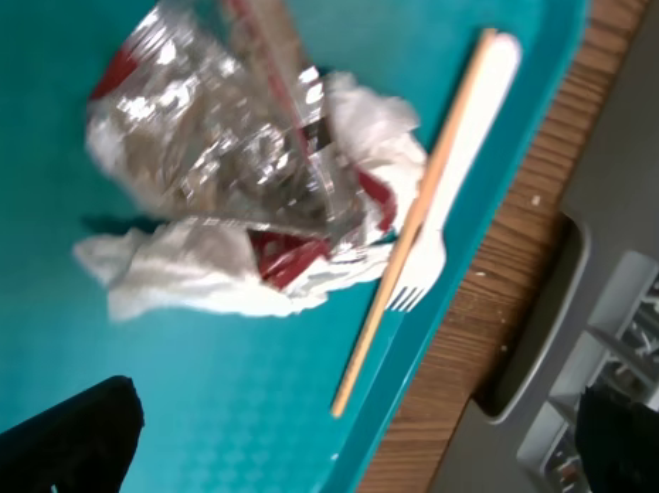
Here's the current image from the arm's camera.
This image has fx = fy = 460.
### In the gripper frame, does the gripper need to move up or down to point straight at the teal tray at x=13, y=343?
In the end effector's frame, the vertical direction toward the teal tray at x=13, y=343 is down.

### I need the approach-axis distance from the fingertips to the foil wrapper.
About 10.2 centimetres, forward only.

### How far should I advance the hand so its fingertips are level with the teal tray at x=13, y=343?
10.6 centimetres.

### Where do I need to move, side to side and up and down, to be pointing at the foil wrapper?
5.6 centimetres left and 3.2 centimetres up should do it.

